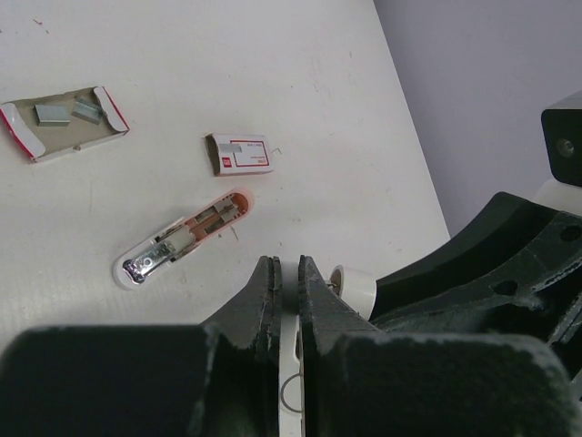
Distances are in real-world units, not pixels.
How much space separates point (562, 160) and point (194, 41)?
0.335m

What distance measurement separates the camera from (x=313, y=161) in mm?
442

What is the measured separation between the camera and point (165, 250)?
10.45 inches

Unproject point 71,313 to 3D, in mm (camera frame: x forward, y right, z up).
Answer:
(226, -141, -58)

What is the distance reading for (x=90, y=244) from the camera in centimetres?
24.4

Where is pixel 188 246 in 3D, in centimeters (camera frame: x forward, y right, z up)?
(27.3, -7.9, -1.8)

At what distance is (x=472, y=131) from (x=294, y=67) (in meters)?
0.384

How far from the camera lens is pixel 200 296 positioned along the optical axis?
0.291 metres

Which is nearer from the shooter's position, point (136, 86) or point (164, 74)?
point (136, 86)

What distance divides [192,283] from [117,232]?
2.73 inches

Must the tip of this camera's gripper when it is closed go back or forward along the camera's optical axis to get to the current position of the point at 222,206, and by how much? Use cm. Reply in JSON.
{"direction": "forward", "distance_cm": 11.5}

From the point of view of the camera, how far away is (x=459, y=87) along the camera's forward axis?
665mm

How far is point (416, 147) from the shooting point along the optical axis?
0.673 meters

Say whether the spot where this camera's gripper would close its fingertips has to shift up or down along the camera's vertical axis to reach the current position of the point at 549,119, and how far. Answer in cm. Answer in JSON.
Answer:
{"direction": "up", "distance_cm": 6.8}

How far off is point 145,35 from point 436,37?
58.3cm

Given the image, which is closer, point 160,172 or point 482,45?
point 160,172

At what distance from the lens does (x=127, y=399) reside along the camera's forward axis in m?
0.030

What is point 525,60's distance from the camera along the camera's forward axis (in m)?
0.593

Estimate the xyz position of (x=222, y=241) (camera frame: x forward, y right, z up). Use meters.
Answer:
(0.319, -0.062, -0.017)

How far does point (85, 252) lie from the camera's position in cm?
24.1

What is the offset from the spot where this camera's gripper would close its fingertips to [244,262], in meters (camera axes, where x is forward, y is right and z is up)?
(0.181, -0.044, -0.019)

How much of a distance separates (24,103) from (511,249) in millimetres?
307

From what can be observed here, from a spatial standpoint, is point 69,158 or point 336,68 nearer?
point 69,158

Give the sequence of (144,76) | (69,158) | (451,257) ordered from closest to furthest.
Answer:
(451,257) < (69,158) < (144,76)

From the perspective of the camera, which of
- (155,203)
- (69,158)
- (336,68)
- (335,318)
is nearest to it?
(335,318)

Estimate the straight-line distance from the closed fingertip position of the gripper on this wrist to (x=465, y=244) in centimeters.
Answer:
8.9

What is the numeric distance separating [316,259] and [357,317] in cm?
31.4
